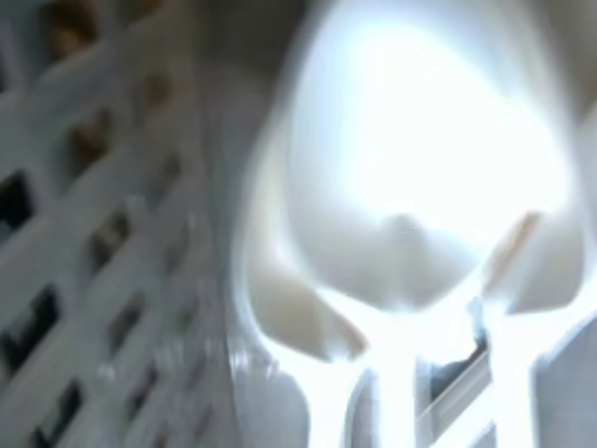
[request] depth from camera for point (244, 392)
In cm, please. Digits only.
[reply] 15.9
[request] What's the spatial distance between point (467, 419) and point (265, 118)? In cm, please. Digits only.
[reply] 8.1
[request] I'd like to know the distance between point (556, 43) and point (244, 392). In cm, please. Digits only.
[reply] 10.1
[request] Please report the distance between the lens and point (467, 419). In cm, please. Digits only.
[reply] 15.1
